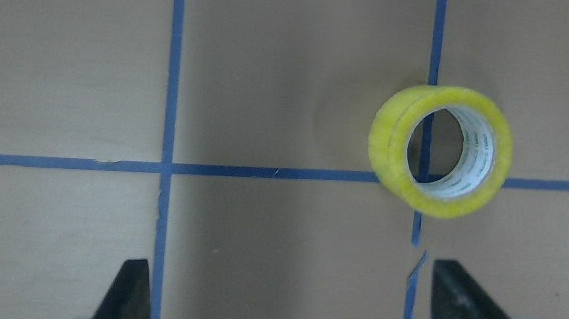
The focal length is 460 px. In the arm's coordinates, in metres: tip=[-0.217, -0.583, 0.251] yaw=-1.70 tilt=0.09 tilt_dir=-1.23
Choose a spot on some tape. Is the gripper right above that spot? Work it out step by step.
Tape: at (479, 174)
Where the gripper would land: (242, 148)
Error right in the image ≈ 0.203 m
Error up in the image ≈ -0.022 m
Image right, in the arm's axes = (cos(yaw), sin(yaw)) = (cos(-1.70), sin(-1.70)) = (-0.129, -0.992)
Image up, in the arm's axes = (-sin(yaw), cos(yaw)) = (0.992, -0.129)
Move = error right × image right + error up × image up = 0.203 × (-0.129, -0.992) + (-0.022) × (0.992, -0.129) = (-0.048, -0.199) m
New position = tip + move = (-0.217, -0.583) + (-0.048, -0.199) = (-0.265, -0.782) m
Distance to move = √((-0.048)² + (-0.199)²) = 0.205 m
Lined up (within 0.02 m)? 0.205 ≥ 0.02, so no
